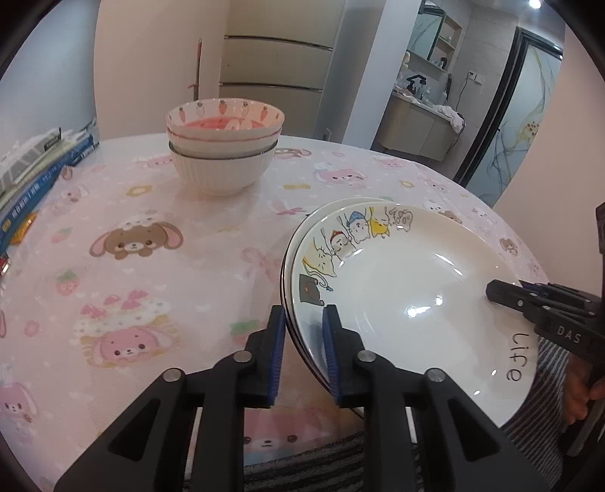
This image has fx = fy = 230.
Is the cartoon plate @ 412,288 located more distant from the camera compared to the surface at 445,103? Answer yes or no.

No

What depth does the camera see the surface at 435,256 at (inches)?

Approx. 7.8 in

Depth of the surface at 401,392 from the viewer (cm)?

Approx. 5.6 cm

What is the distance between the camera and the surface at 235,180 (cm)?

Approx. 20.6 cm

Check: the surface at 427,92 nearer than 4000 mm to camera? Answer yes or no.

Yes

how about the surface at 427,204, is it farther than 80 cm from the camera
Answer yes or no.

No

